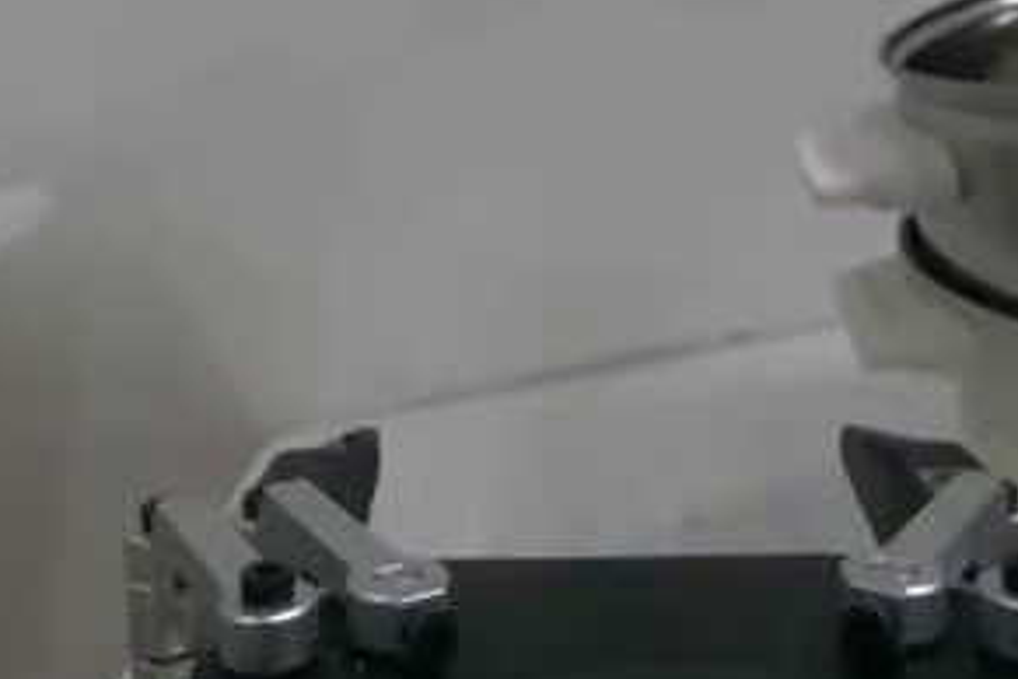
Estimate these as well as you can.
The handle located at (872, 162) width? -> ~4.6cm
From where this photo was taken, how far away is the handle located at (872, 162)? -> ~38.5cm
